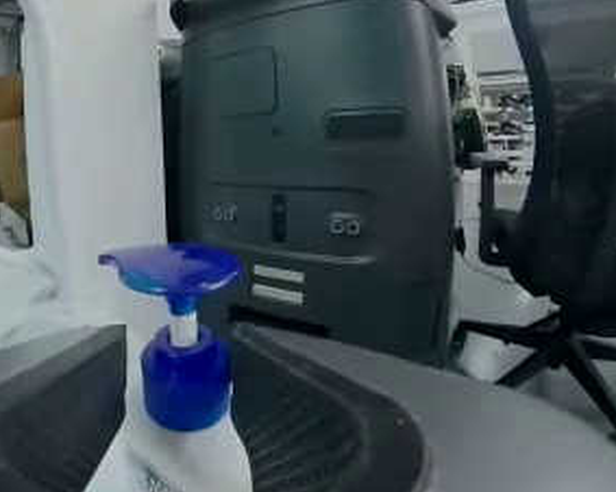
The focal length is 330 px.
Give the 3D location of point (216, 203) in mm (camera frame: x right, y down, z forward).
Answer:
(-178, -82, 644)

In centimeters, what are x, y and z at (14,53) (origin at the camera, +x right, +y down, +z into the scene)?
(-198.0, -132.1, 139.9)

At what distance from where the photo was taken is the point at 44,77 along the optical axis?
0.11 metres

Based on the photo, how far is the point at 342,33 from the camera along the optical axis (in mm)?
490

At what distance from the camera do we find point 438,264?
0.59m

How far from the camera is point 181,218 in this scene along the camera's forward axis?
68.8 cm

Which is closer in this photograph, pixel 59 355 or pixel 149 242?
pixel 59 355

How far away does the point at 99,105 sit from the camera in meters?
0.46

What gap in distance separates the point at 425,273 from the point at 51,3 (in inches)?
30.90

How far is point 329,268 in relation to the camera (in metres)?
0.60

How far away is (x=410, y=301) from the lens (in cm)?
59.3

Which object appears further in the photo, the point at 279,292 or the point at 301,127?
the point at 279,292

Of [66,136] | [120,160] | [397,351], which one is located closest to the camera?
[66,136]

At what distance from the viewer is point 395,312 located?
0.60m

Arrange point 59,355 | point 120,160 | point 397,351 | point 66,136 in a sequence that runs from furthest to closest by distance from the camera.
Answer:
point 397,351, point 120,160, point 66,136, point 59,355

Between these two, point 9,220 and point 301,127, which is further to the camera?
point 9,220

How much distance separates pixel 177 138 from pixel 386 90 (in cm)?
43.0

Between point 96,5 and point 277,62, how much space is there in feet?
1.18

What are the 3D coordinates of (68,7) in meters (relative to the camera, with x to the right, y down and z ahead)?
(-0.382, -0.407, 0.360)

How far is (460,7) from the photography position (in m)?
4.20

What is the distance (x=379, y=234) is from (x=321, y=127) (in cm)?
19.6

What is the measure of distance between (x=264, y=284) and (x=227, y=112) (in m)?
0.34

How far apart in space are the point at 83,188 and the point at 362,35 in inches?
21.59
